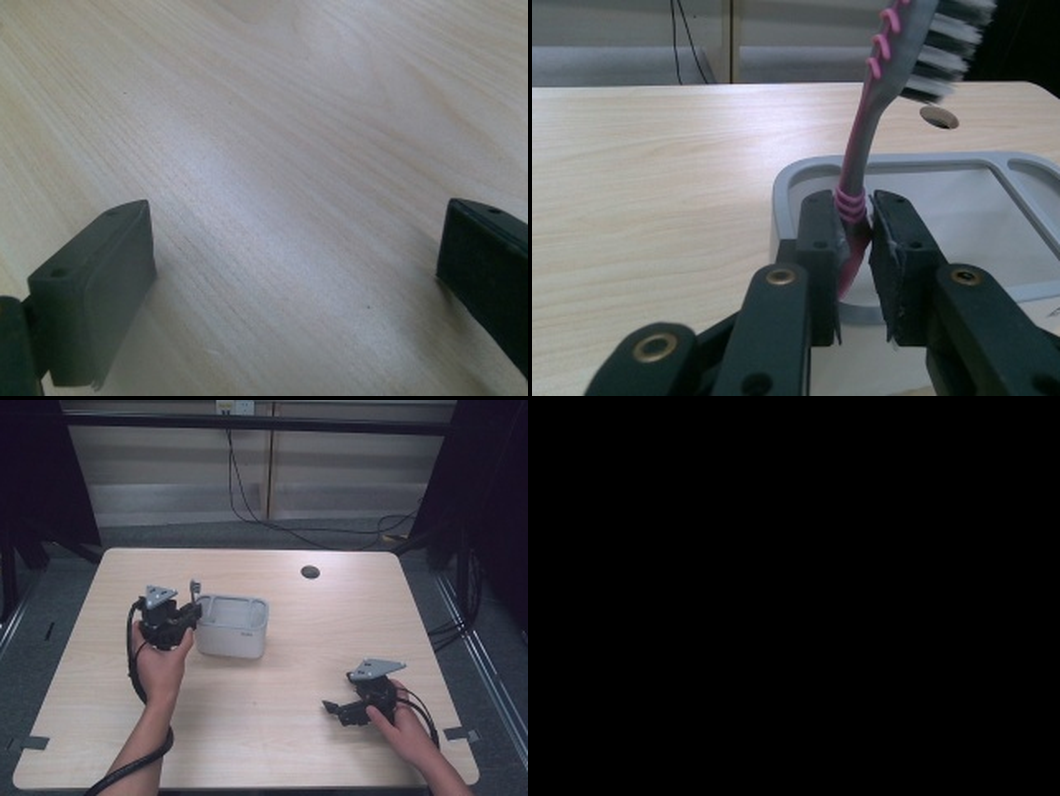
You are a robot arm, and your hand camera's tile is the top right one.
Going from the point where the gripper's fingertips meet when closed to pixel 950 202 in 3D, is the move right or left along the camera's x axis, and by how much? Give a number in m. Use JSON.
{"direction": "right", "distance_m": 0.068}

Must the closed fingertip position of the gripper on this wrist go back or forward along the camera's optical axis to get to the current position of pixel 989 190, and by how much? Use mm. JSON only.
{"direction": "forward", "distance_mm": 68}

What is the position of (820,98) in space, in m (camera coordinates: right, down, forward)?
(0.028, -0.116, 0.415)

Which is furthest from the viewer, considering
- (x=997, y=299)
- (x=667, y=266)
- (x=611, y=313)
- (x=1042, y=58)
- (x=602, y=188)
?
(x=1042, y=58)

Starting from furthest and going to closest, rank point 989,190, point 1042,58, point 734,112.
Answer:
point 1042,58, point 734,112, point 989,190

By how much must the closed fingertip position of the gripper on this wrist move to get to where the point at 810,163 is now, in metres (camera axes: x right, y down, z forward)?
(-0.011, -0.022, 0.038)

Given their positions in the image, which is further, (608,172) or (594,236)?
(608,172)

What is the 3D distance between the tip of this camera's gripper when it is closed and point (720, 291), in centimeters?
14.2

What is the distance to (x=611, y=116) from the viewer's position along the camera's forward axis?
1.115ft

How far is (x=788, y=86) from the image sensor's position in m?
0.426

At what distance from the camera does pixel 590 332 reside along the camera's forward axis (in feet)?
0.664

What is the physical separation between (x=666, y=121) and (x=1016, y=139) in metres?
0.393

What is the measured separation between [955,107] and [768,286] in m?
0.454

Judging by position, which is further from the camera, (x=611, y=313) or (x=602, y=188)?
(x=602, y=188)

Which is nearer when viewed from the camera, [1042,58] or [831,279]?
[831,279]

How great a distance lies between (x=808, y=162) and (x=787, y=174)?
0.012 meters

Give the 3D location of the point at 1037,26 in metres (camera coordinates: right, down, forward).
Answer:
(0.798, -0.564, 1.123)

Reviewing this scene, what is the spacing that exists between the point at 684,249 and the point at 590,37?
128.5 cm

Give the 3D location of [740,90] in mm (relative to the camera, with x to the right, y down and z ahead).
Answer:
(-61, -121, 405)

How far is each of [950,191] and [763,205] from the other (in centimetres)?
14.6

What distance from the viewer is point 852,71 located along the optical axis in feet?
6.115

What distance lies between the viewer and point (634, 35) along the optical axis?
1266 millimetres

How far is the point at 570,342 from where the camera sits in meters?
0.198

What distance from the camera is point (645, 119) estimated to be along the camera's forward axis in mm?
344

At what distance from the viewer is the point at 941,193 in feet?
0.605

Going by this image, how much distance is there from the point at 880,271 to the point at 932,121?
0.375 m

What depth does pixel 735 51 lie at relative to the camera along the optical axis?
144.6 cm
